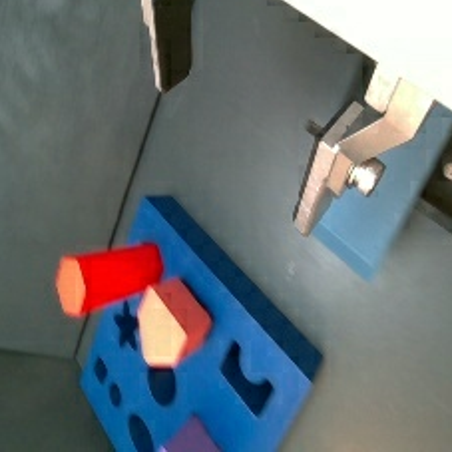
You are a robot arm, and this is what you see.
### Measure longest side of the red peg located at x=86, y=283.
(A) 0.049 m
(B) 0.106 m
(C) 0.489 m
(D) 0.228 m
B

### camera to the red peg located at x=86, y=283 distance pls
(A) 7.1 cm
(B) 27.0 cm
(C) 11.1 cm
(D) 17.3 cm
B

